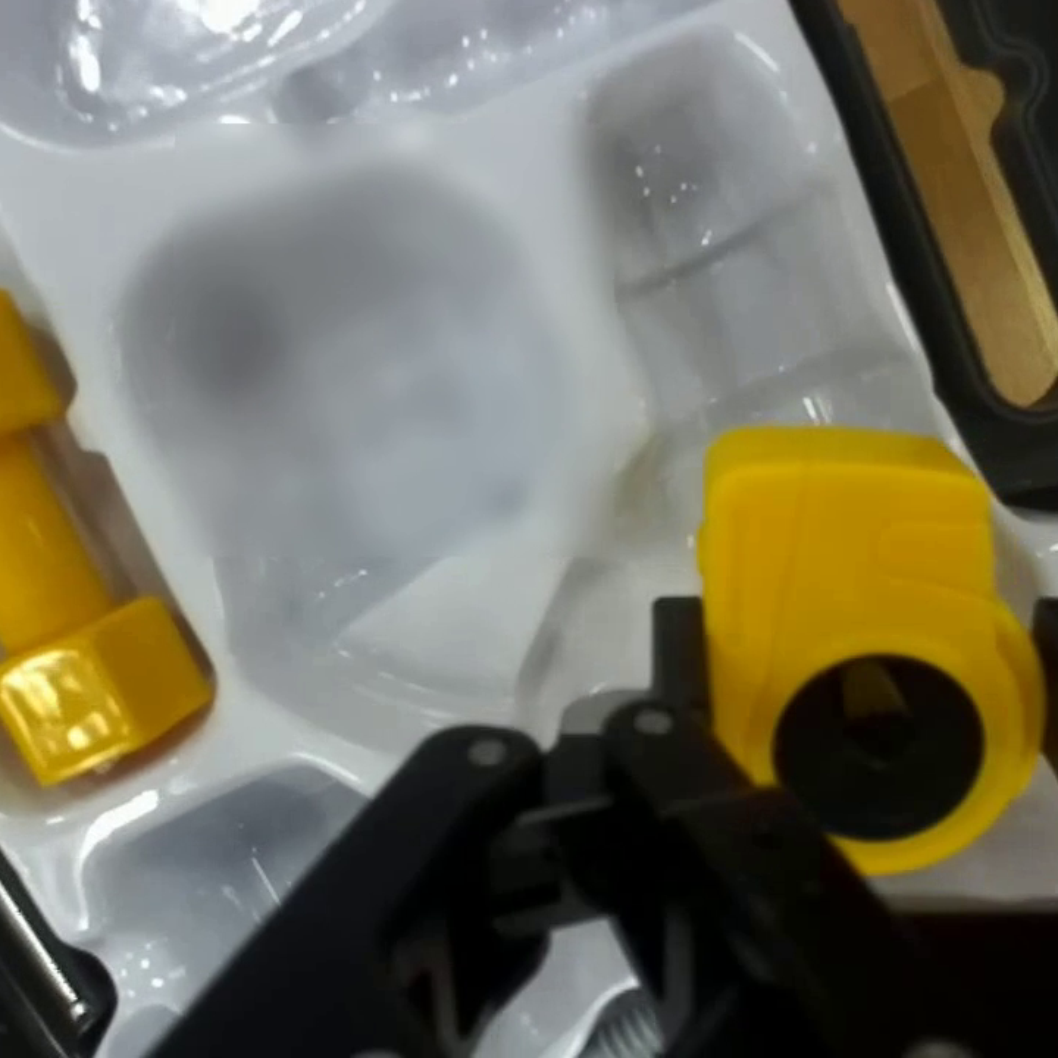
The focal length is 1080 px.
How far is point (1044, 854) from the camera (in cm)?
19.2
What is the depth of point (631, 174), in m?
0.18
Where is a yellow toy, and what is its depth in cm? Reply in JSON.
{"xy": [858, 600], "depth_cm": 15.7}
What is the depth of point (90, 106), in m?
0.16
